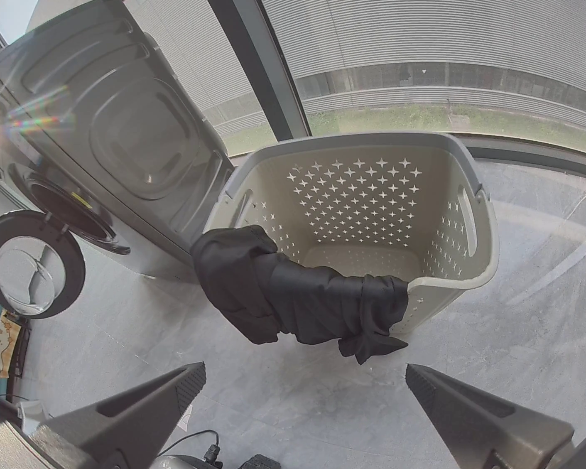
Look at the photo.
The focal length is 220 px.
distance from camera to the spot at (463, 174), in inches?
9.8in

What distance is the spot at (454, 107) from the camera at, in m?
0.594m

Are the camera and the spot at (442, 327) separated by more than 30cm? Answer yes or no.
yes

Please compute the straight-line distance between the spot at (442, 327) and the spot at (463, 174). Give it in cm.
36.3cm

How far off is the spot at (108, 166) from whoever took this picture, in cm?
35.1cm

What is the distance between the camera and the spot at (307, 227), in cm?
57.7cm

